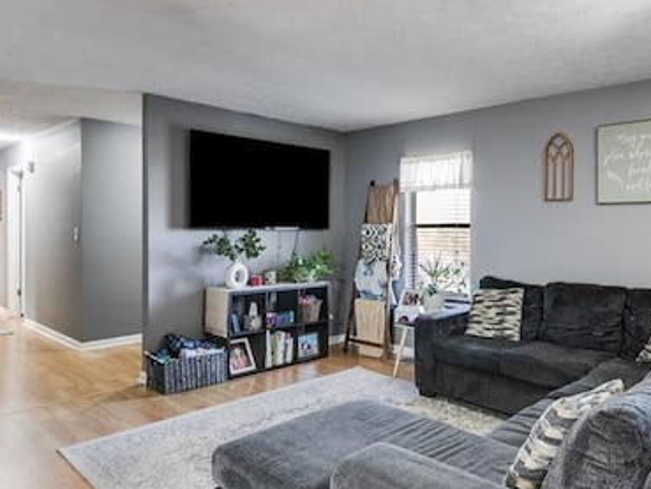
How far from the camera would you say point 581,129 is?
407 centimetres

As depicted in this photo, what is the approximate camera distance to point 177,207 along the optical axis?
504 centimetres

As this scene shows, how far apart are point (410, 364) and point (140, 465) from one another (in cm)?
276

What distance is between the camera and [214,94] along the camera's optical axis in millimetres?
4723

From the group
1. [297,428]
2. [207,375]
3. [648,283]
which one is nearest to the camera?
[297,428]

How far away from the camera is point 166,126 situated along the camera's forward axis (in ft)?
16.2

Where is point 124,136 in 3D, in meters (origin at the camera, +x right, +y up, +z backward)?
(-2.19, 1.21, -6.41)

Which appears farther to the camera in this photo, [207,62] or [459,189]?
[459,189]

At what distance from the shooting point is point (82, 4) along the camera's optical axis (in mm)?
2897

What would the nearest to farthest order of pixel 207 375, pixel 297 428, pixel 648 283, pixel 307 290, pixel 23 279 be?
pixel 297 428
pixel 648 283
pixel 207 375
pixel 307 290
pixel 23 279

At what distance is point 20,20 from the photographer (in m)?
3.17

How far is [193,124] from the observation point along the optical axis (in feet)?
16.7

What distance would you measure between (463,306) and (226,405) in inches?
85.2

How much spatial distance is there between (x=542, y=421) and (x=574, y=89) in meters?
3.30

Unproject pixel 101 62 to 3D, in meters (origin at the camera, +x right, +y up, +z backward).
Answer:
(-1.49, 1.24, -3.91)

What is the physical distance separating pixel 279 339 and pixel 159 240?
1.42 metres

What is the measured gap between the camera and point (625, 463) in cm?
117

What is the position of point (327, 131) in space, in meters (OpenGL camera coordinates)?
(0.05, 1.27, -6.09)

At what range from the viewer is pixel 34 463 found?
131 inches

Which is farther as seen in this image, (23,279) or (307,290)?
(23,279)

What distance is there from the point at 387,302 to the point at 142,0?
356 centimetres

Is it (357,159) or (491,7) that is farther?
(357,159)

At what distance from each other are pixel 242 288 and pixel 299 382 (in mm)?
1001
